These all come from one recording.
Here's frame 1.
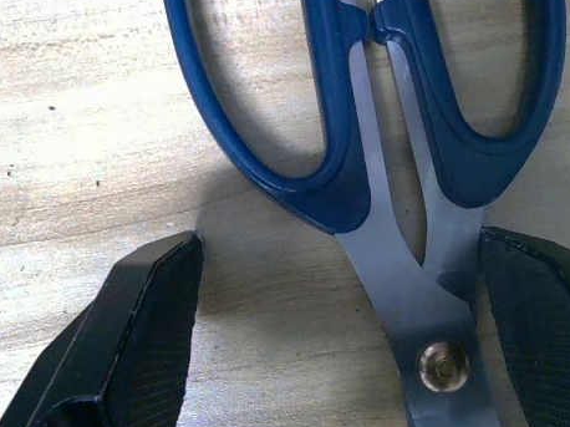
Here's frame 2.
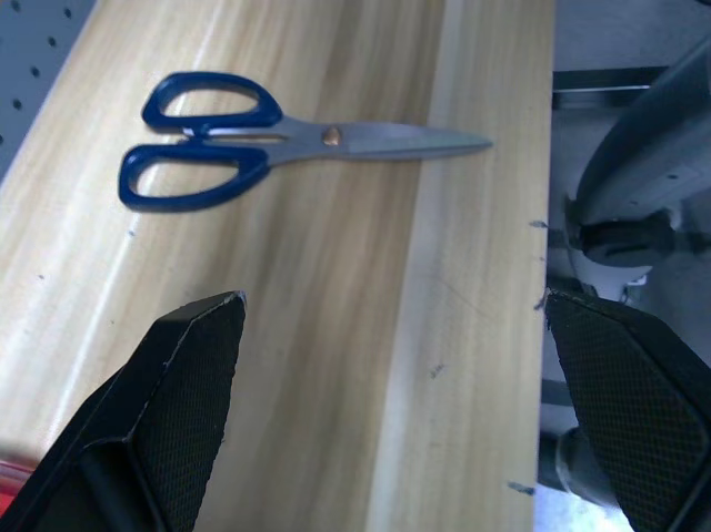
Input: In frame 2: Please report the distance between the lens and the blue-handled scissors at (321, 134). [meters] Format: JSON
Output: {"result_m": 0.215}
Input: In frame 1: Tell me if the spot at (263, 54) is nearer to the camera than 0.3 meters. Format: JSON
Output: {"result": true}
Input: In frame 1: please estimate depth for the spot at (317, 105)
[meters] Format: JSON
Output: {"result_m": 0.103}
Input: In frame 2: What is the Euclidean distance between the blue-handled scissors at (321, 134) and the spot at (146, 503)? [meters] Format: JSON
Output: {"result_m": 0.184}
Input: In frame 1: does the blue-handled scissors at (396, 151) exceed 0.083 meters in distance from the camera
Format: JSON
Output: {"result": true}
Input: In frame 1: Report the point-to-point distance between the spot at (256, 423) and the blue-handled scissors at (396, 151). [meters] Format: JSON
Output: {"result_m": 0.065}
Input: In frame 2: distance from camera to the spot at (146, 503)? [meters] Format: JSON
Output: {"result_m": 0.060}
